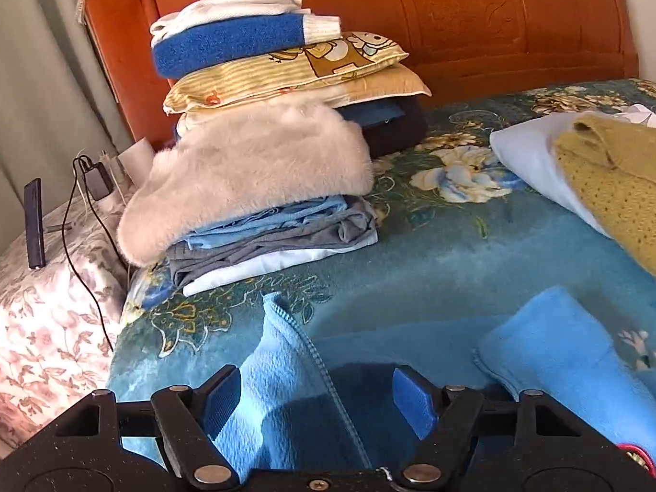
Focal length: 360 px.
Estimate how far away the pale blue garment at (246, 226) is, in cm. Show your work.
Actual size: about 18.9 cm
Edges: (187, 242), (345, 200)
Size in the image = sqrt((345 - 187)^2 + (242 - 200)^2) = 163 px
Depth = focal length * actual size / size in the image = 360 * 18.9 / 163 = 41.7 cm
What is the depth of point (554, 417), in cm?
7.2
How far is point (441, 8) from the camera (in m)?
0.637
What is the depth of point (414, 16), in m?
0.643
